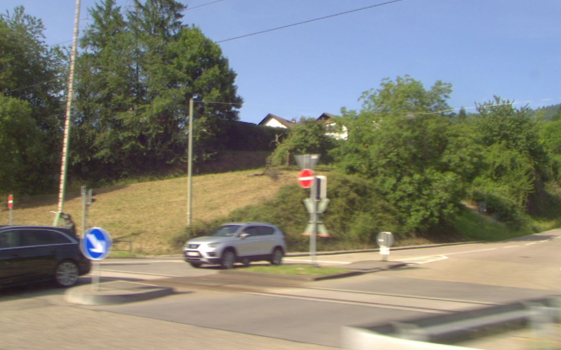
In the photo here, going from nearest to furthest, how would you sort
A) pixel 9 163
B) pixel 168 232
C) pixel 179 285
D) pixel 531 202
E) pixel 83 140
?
pixel 179 285 → pixel 168 232 → pixel 9 163 → pixel 83 140 → pixel 531 202

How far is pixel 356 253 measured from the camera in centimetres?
2919

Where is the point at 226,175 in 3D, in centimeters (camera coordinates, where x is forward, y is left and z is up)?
(4134, 470, -8)

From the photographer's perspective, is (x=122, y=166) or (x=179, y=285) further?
(x=122, y=166)

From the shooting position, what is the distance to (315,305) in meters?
8.71

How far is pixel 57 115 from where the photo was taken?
44.1 meters

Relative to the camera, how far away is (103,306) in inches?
321

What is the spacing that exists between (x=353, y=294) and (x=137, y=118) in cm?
3714

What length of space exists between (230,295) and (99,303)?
2675mm

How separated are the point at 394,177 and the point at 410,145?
2.94 meters

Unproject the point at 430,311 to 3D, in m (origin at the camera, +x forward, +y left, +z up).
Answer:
(8.51, -2.59, -2.30)

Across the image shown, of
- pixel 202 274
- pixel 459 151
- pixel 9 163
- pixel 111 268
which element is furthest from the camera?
pixel 459 151

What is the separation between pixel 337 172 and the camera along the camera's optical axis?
142 feet

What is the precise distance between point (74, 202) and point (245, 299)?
1198 inches

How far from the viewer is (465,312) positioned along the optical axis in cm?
857

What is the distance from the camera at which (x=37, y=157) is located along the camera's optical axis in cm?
3706

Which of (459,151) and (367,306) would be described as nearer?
(367,306)

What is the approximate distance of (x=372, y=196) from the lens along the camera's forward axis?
4086 centimetres

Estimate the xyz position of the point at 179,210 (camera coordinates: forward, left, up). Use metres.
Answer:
(32.06, 6.90, -2.31)

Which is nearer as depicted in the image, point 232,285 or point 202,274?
point 232,285

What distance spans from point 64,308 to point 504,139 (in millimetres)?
72208

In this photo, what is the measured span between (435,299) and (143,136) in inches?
1827

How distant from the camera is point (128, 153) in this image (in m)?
44.7
